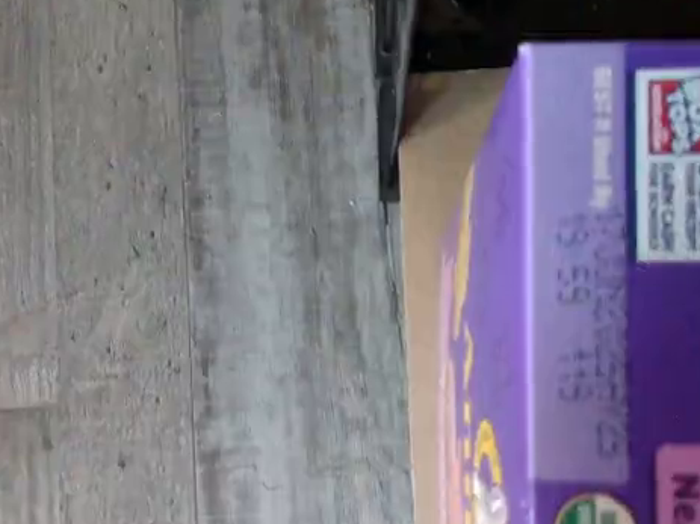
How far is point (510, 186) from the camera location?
5.15 inches

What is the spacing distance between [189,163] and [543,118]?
295mm

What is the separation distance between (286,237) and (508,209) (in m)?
0.267

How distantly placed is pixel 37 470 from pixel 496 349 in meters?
0.297

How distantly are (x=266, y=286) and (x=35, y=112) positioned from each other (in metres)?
0.127

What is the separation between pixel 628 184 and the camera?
0.388 feet

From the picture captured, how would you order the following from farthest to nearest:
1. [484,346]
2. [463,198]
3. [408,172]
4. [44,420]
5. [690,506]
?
[44,420], [408,172], [463,198], [484,346], [690,506]

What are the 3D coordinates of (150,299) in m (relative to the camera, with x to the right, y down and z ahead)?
(-0.086, 0.016, 0.391)

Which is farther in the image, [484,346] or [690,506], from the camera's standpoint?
[484,346]

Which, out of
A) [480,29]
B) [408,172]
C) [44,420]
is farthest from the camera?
[44,420]

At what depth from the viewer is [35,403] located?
15.15 inches

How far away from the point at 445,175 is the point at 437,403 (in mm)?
80

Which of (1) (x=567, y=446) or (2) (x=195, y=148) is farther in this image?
(2) (x=195, y=148)

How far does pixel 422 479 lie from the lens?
312 mm

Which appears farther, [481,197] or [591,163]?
[481,197]

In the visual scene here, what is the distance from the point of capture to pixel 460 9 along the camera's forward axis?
10.73 inches

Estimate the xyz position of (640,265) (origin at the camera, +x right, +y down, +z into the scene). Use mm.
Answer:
(37, 0, 117)

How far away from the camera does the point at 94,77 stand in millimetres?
403

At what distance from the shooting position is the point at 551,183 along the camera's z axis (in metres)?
0.120

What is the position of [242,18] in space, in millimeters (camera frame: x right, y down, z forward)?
(-47, -107, 407)

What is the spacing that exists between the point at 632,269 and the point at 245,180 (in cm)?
29.5

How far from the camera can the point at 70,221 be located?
39.5cm

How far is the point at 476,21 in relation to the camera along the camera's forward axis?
0.911 feet
